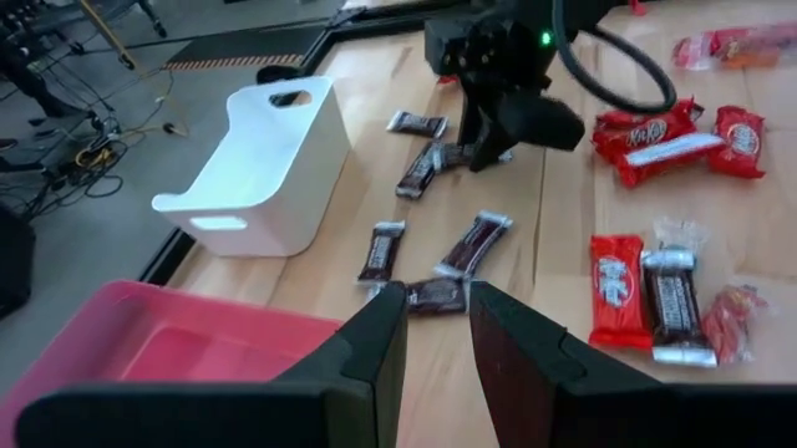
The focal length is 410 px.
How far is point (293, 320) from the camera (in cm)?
27.0
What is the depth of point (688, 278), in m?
0.26
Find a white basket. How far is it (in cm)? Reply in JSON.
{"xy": [250, 207], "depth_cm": 32.9}
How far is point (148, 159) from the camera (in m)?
2.41
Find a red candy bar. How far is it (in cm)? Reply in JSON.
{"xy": [620, 324], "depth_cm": 26.2}
